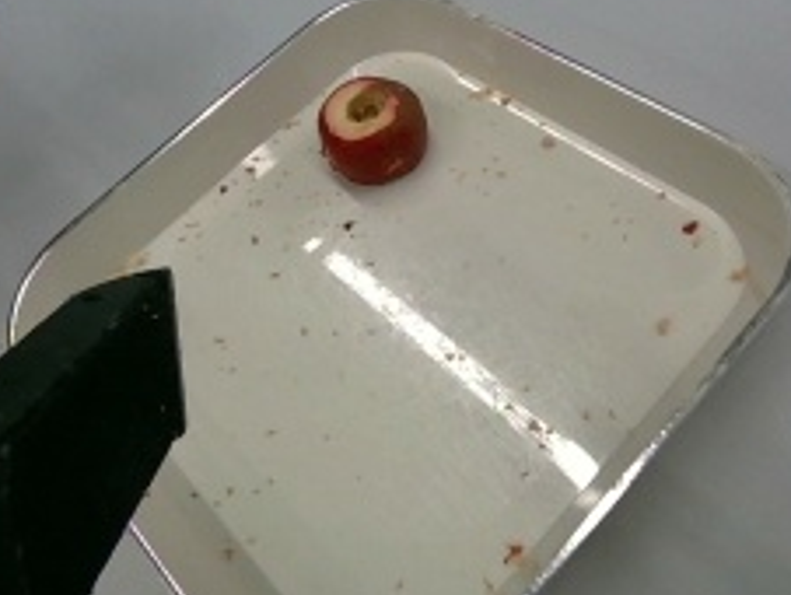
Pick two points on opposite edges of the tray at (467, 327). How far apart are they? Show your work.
True span ≈ 15.0 cm
Edge pixels: (159, 568), (598, 74)
Span in the image = √((598 - 159)² + (568 - 74)²) = 661 px
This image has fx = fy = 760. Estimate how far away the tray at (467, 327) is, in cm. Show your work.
Distance = focal length · true span / span in the image = 760 · 15.0 / 661 = 17.2 cm
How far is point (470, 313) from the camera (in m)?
0.181
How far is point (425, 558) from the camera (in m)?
0.154
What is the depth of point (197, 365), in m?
0.190
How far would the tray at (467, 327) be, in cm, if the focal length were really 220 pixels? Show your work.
Distance = focal length · true span / span in the image = 220 · 15.0 / 661 = 5.0 cm
